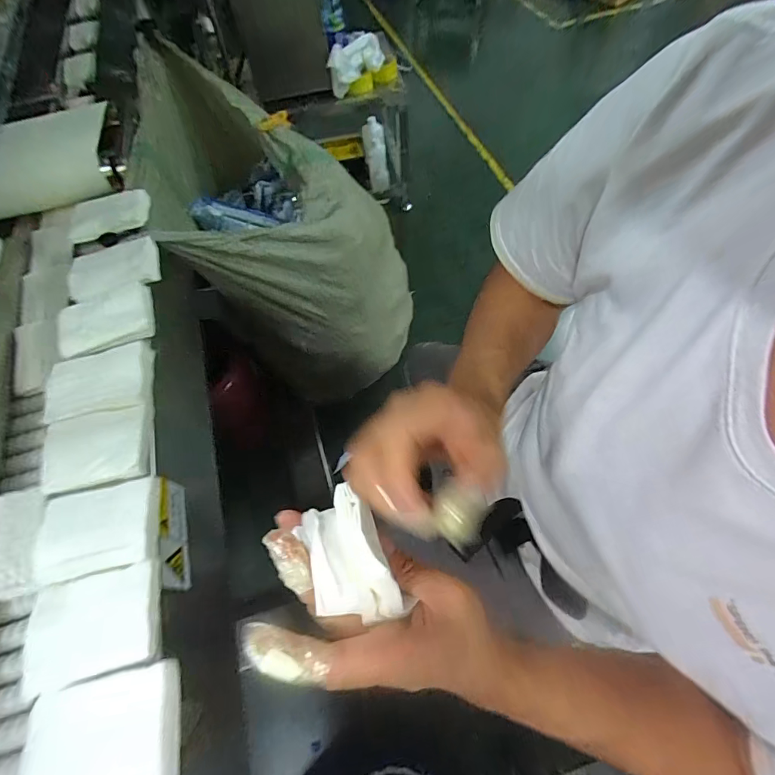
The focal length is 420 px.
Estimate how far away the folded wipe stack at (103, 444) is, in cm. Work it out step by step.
Edges: (42, 461), (152, 438)
Actual size ≈ 10.9 cm
Size in the image = √((152 - 42)² + (461 - 438)²) = 112 px
Distance from the camera = focal length · actual size / size in the image = 420 · 10.9 / 112 = 40.9 cm
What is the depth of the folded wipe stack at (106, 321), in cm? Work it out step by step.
Edges: (57, 334), (153, 308)
Actual size ≈ 11.2 cm
Size in the image = √((153 - 57)² + (334 - 308)²) = 99 px
Distance from the camera = focal length · actual size / size in the image = 420 · 11.2 / 99 = 47.5 cm
